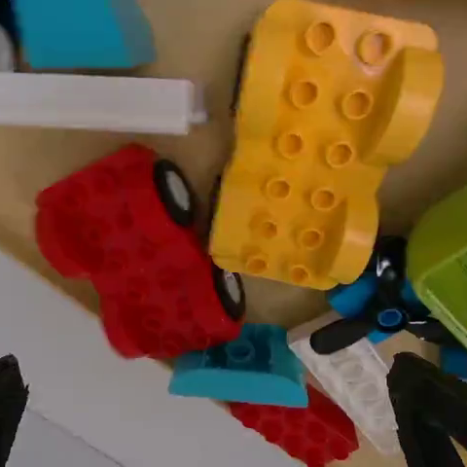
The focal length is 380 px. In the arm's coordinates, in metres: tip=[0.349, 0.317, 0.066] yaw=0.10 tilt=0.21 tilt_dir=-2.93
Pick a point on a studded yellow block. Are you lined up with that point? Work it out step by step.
Studded yellow block: at (341, 85)
Going straight down, the gripper lands at: (238, 260)
Error right in the image ~ 0.028 m
Error up in the image ~ 0.062 m
Image right, in the arm's axes = (cos(yaw), sin(yaw)) = (cos(0.10), sin(0.10)) = (0.995, 0.100)
Image up, in the arm's axes = (-sin(yaw), cos(yaw)) = (-0.100, 0.995)
Move = error right * image right + error up * image up = 0.028 * (0.995, 0.100) + 0.062 * (-0.100, 0.995) = (0.022, 0.064) m
Goal = tip + move = (0.349, 0.317) + (0.022, 0.064) = (0.371, 0.381) m
Distance to move = sqrt(0.022**2 + 0.064**2) = 0.068 m
Lined up (within 0.02 m)? 0.068 >= 0.02, so no
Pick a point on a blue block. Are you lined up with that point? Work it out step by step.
Blue block: at (254, 369)
Going straight down, the gripper lands at: (238, 260)
Error right in the image ~ 0.010 m
Error up in the image ~ -0.055 m
Image right, in the arm's axes = (cos(yaw), sin(yaw)) = (cos(0.10), sin(0.10)) = (0.995, 0.100)
Image up, in the arm's axes = (-sin(yaw), cos(yaw)) = (-0.100, 0.995)
Move = error right * image right + error up * image up = 0.010 * (0.995, 0.100) + (-0.055) * (-0.100, 0.995) = (0.015, -0.054) m
Goal = tip + move = (0.349, 0.317) + (0.015, -0.054) = (0.364, 0.263) m
Distance to move = sqrt(0.015**2 + (-0.054)**2) = 0.056 m
Lined up (within 0.02 m)? 0.056 >= 0.02, so no
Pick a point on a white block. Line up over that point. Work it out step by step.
White block: at (29, 99)
Going straight down, the gripper lands at: (238, 260)
Error right in the image ~ -0.062 m
Error up in the image ~ 0.059 m
Image right, in the arm's axes = (cos(yaw), sin(yaw)) = (cos(0.10), sin(0.10)) = (0.995, 0.100)
Image up, in the arm's axes = (-sin(yaw), cos(yaw)) = (-0.100, 0.995)
Move = error right * image right + error up * image up = -0.062 * (0.995, 0.100) + 0.059 * (-0.100, 0.995) = (-0.068, 0.053) m
Goal = tip + move = (0.349, 0.317) + (-0.068, 0.053) = (0.281, 0.370) m
Distance to move = sqrt((-0.068)**2 + 0.053**2) = 0.086 m
Lined up to begin with (within 0.02 m)? 0.086 >= 0.02, so no
